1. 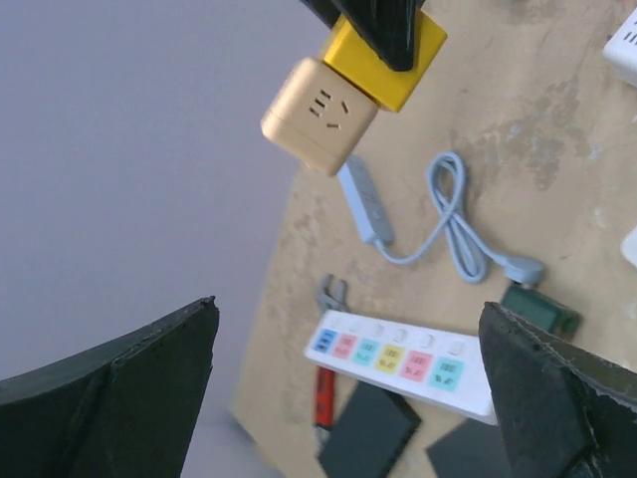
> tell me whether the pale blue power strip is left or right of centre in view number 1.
right
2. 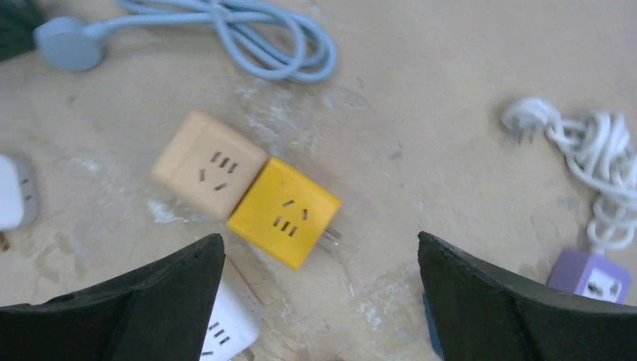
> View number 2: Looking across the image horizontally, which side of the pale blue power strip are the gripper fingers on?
right
